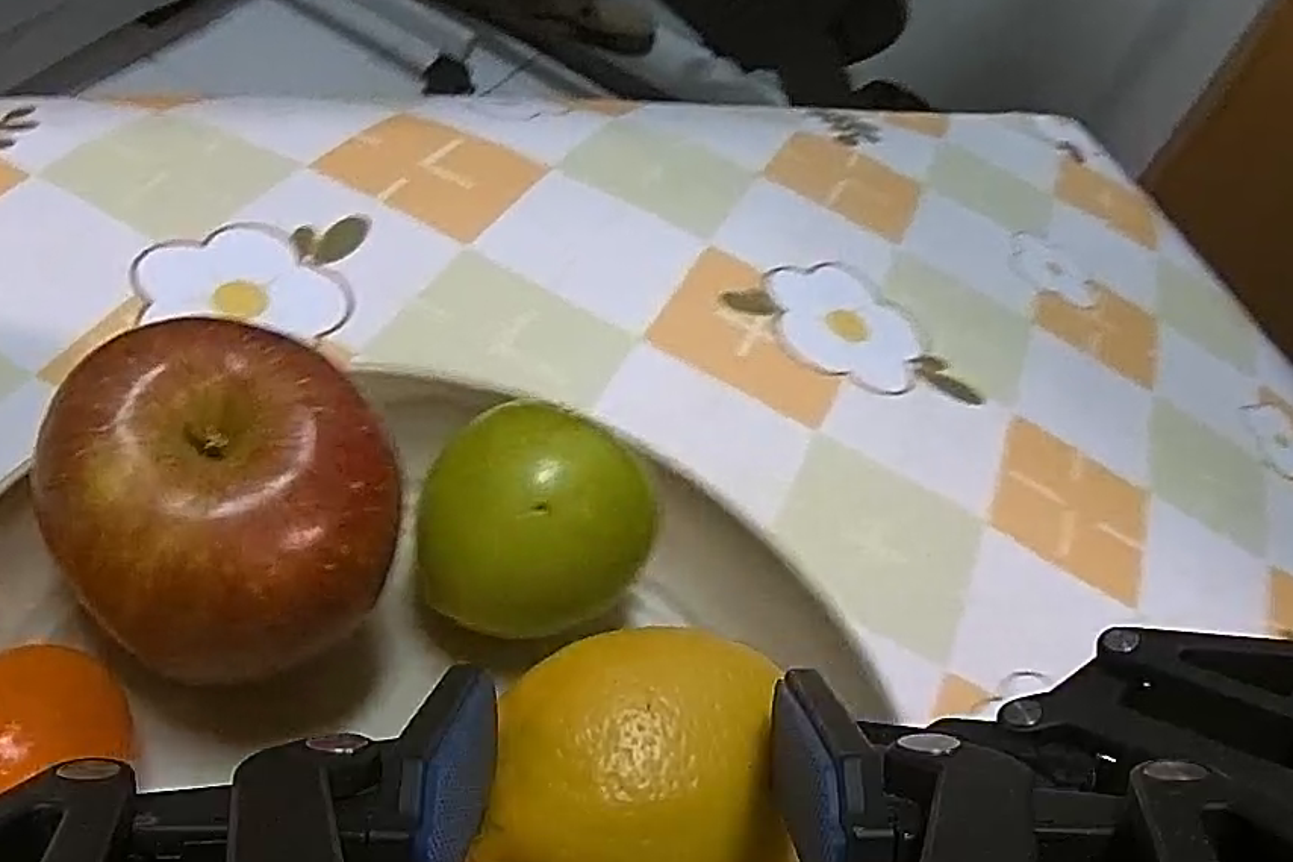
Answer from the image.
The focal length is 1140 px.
Query: If the image were rotated 180 degrees, which side of the red apple would the green fruit located at (538, 515) be on, left or right?
Result: Left
Query: Which direction word would guide someone correctly about where the green fruit located at (538, 515) is relative to the red apple, right or left?
Result: Right
